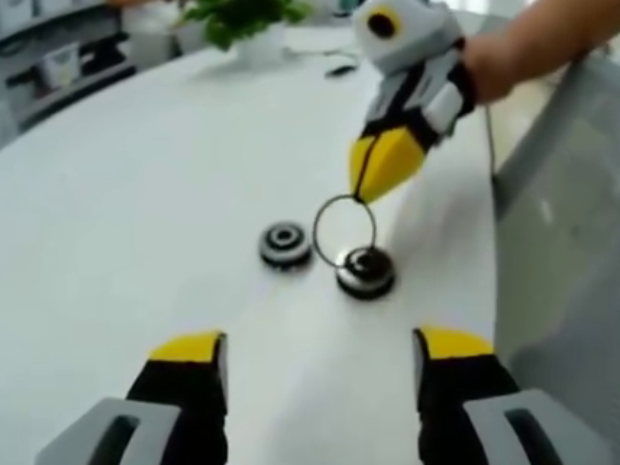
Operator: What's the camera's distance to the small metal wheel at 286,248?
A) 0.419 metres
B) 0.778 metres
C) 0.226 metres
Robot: C
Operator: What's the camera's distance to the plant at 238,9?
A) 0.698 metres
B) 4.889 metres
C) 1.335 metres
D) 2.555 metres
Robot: A
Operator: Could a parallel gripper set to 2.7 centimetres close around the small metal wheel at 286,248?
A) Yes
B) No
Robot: B
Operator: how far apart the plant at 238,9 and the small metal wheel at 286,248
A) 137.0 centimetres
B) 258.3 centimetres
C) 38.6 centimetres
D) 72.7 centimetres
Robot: D
